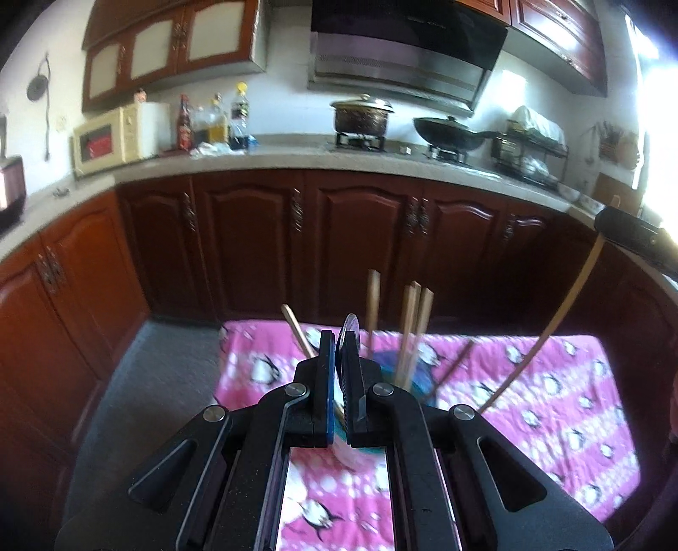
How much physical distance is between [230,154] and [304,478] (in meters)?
0.87

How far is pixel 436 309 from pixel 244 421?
114.1 centimetres

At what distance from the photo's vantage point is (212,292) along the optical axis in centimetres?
101.9

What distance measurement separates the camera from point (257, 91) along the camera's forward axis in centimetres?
104.1

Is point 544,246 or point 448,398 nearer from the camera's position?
point 448,398

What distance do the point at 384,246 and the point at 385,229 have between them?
6.5 cm

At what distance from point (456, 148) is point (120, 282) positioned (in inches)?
59.94

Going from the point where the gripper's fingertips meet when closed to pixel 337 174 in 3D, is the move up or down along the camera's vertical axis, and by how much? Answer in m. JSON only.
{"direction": "up", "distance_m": 0.362}

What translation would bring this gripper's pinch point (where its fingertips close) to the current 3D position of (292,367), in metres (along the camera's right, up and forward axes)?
(-0.067, -0.106, 0.258)

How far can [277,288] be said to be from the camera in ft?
3.36

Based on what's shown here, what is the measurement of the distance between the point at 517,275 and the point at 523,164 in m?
0.62

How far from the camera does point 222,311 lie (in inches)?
42.56

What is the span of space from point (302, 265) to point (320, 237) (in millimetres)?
131

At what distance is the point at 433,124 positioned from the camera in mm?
867

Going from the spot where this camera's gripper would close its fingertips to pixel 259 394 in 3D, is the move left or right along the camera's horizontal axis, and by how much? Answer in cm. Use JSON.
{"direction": "left", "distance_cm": 11.4}

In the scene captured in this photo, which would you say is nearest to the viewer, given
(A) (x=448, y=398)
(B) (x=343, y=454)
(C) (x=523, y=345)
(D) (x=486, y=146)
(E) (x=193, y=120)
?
(B) (x=343, y=454)

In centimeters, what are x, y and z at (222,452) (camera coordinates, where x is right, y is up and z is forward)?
(-3.2, -4.9, 5.7)

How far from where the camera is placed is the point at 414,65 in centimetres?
89.6

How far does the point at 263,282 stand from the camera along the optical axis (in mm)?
1004

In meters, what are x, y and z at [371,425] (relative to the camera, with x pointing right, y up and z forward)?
(0.011, -0.044, 0.069)

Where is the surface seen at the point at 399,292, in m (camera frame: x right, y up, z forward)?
(0.263, -0.060, 1.045)

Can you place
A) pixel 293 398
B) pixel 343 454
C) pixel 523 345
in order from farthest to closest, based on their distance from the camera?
1. pixel 523 345
2. pixel 343 454
3. pixel 293 398

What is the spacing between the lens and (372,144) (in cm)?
98.9

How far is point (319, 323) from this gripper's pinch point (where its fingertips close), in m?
1.02

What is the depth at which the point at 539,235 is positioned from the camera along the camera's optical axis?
904 mm

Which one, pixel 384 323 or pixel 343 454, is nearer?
pixel 343 454

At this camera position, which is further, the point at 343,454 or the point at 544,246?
the point at 544,246
